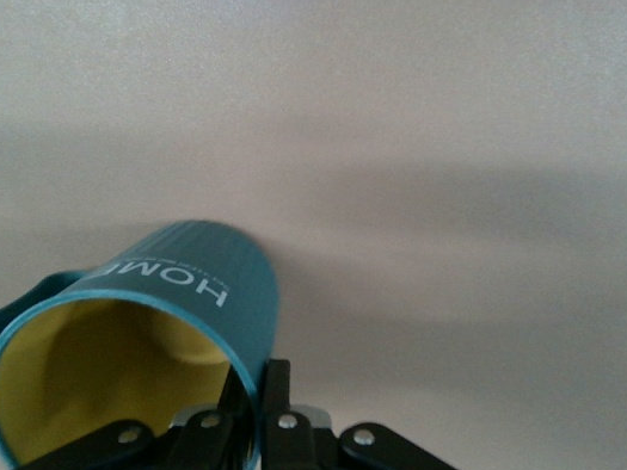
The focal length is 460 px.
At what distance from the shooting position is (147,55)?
19.6 centimetres

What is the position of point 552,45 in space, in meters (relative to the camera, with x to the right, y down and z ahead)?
(0.099, -0.078, 0.191)

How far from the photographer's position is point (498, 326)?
0.748ft

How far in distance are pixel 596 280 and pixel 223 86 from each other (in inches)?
7.59

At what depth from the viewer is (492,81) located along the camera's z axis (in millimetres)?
196

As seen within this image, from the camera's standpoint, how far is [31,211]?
21.7 cm

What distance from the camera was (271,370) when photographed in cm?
14.9

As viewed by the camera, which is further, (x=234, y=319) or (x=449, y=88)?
(x=449, y=88)

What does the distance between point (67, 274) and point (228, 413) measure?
0.14 meters

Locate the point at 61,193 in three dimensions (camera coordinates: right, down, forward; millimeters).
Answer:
(-120, -20, 214)

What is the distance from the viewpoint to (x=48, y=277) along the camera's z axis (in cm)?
21.8

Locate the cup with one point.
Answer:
(166, 315)

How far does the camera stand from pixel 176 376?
0.21 metres

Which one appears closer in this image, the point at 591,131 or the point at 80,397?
the point at 80,397

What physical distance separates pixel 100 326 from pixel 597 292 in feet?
0.74

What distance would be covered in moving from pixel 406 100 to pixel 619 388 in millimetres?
178

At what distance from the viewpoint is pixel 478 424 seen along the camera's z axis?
24.4 centimetres
